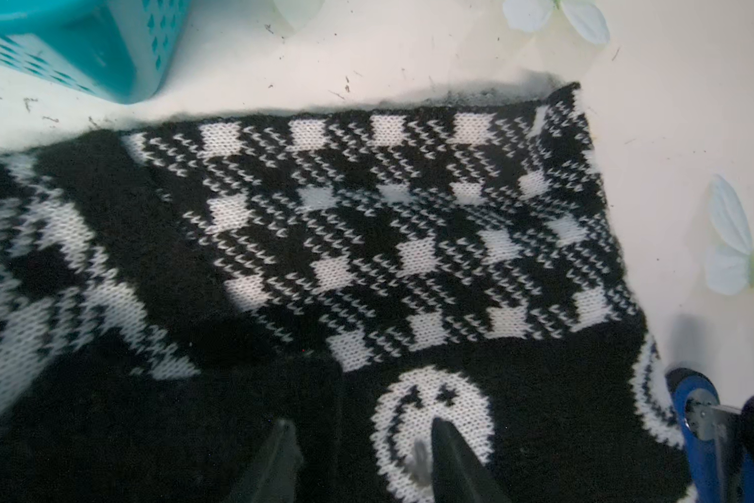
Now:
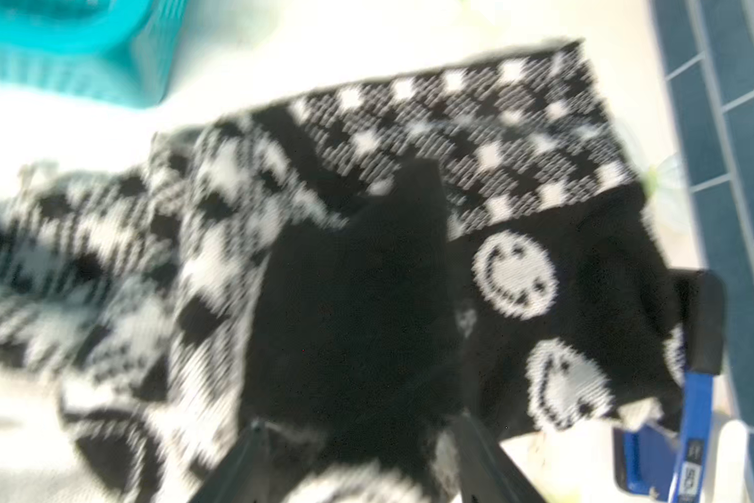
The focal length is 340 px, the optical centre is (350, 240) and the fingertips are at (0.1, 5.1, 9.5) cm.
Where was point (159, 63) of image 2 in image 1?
[155, 41]
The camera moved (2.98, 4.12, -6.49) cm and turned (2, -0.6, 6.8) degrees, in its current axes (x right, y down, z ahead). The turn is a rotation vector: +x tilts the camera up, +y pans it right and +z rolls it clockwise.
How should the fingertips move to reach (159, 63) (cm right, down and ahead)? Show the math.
Match in image 1: (155, 41)
Lens distortion: small, but non-square pixels can throw off triangulation
Estimated depth ≈ 22.9 cm
Right of the camera ≈ -12.9 cm
Down from the camera ≈ -11.1 cm
From the fingertips = (right, down, depth) - fingertips = (-12.9, -11.1, 22.9) - (0.1, 5.1, 9.5) = (-13.0, -16.2, 13.4) cm
Between the fingers? no
